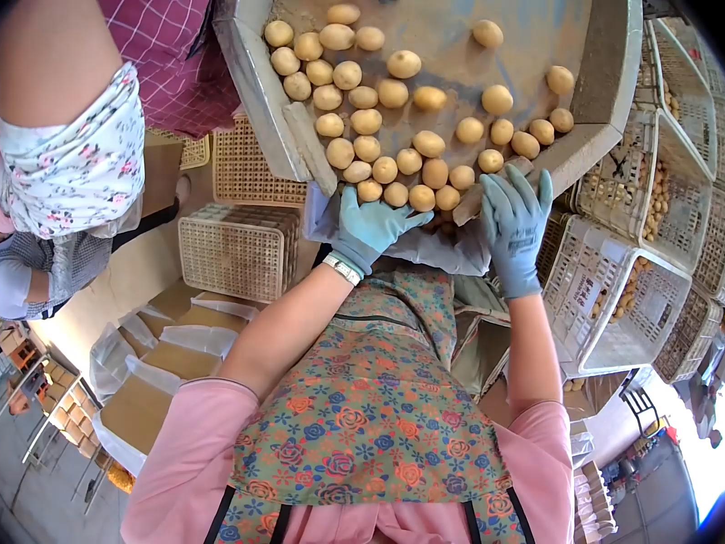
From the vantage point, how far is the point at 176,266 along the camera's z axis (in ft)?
4.644

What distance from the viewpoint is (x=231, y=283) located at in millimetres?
1154

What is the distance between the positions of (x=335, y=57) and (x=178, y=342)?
1.051 m

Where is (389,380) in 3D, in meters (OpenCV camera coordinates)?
(0.032, 0.124, 0.305)

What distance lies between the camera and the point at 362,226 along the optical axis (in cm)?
44.9

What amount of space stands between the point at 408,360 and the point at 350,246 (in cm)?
19.3

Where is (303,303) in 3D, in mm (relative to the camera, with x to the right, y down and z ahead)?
(-84, 45, 391)

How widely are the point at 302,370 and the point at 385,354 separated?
4.56 inches

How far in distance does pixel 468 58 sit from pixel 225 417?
0.573 meters

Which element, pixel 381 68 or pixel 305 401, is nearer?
pixel 305 401

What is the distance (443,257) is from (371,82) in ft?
1.353

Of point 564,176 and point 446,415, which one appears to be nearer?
point 446,415

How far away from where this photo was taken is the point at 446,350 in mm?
559

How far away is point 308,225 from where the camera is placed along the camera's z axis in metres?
0.611

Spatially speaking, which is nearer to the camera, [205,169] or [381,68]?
[381,68]

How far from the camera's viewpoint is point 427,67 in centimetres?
34.2

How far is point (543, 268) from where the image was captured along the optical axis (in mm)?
793

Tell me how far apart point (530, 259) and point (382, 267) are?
0.473 meters

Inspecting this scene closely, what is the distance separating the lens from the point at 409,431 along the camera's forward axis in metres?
0.238

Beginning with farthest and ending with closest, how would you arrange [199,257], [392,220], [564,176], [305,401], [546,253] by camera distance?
[199,257] → [546,253] → [392,220] → [564,176] → [305,401]

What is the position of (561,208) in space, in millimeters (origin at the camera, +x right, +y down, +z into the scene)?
(632, -202, 710)

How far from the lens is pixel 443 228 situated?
0.885 metres

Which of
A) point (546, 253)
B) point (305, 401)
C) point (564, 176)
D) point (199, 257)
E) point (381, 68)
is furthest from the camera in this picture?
point (199, 257)
